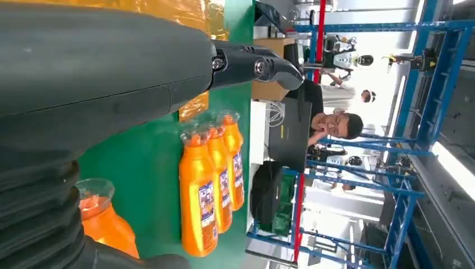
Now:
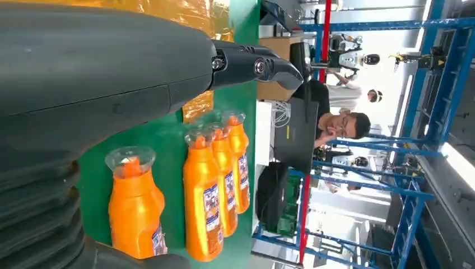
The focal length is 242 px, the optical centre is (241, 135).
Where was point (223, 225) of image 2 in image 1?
[217, 222]
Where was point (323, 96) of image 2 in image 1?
[317, 96]
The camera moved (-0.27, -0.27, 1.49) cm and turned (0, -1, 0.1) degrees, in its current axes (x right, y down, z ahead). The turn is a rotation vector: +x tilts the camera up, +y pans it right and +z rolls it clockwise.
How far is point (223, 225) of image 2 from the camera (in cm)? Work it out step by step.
In image 1: (217, 222)
Lens distortion: small
Without the rotation = (217, 222) rotated by (0, 1, -0.1) degrees = (221, 222)
Parallax in y = 222 - 225 = -3 px, too small to triangulate
Estimated depth: about 55.3 cm
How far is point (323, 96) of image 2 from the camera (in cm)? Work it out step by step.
In image 1: (317, 96)
Lens distortion: small
Without the rotation = (317, 96) rotated by (0, 1, -0.1) degrees = (322, 96)
Parallax in x = 322 - 323 = -1 px, too small to triangulate
Estimated depth: about 140.0 cm
